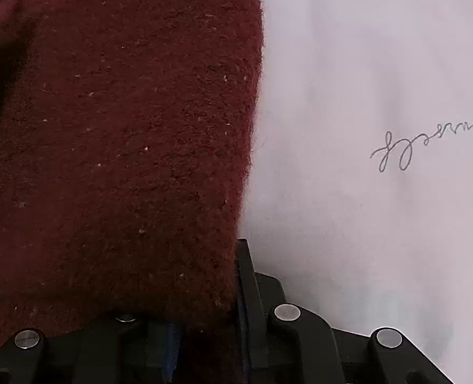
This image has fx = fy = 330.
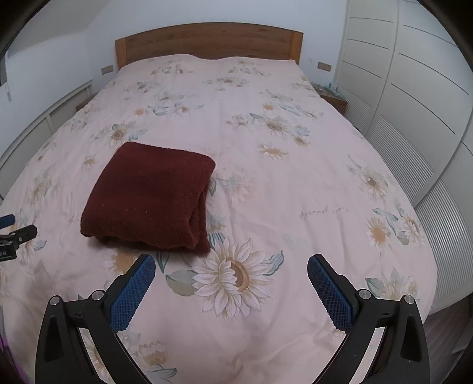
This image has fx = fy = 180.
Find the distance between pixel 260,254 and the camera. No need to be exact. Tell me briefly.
Measured from the camera, pixel 260,254 is 31 cm away.
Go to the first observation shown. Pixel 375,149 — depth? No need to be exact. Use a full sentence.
From the look of it, pixel 375,149 is 12 cm from the camera.
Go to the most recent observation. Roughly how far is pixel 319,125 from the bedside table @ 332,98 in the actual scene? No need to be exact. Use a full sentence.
The distance separating pixel 319,125 and the bedside table @ 332,98 is roughly 115 cm.
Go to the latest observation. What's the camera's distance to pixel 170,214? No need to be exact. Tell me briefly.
Measured from the camera, pixel 170,214 is 26 cm away.
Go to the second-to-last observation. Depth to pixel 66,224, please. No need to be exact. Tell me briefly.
The camera sees pixel 66,224 at a depth of 10 cm.
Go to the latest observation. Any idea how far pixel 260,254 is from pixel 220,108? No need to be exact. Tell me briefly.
The Euclidean distance from pixel 260,254 to pixel 220,108 measures 61 cm.
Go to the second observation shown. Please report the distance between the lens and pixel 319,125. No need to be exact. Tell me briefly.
Pixel 319,125 has a depth from the camera of 64 cm.
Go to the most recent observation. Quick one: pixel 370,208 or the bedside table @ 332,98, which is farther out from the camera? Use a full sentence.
Between pixel 370,208 and the bedside table @ 332,98, the one that lies farther from the camera is the bedside table @ 332,98.
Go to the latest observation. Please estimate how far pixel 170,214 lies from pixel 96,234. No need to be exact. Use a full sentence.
A straight line from pixel 170,214 to pixel 96,234 would be 16 cm long.
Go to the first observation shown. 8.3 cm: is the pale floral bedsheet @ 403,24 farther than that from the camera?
Yes.
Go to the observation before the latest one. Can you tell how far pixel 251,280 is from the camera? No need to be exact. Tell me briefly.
The camera sees pixel 251,280 at a depth of 9 cm.
